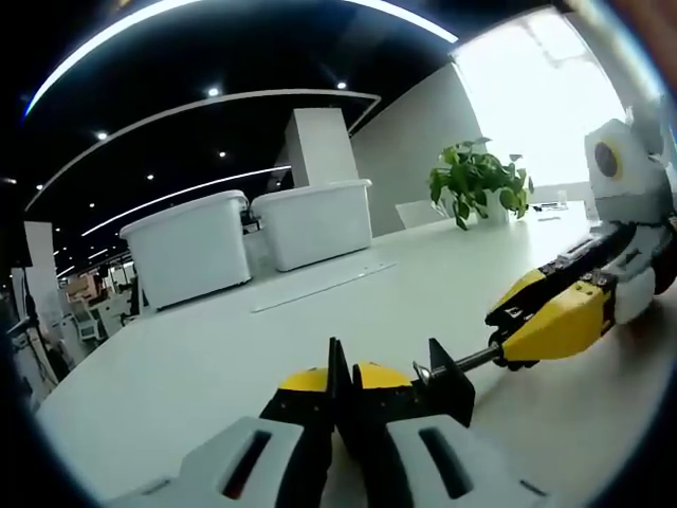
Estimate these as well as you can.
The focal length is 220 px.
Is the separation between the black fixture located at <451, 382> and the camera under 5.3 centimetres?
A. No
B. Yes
A
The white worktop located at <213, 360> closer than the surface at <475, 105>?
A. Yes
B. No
A
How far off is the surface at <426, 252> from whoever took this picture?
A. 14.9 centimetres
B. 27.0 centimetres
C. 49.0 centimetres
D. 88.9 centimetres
C
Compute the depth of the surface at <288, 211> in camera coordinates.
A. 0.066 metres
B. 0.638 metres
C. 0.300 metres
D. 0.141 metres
B
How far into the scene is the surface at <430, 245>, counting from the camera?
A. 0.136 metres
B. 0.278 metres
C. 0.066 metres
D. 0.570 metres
D
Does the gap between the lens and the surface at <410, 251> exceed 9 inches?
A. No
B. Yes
B
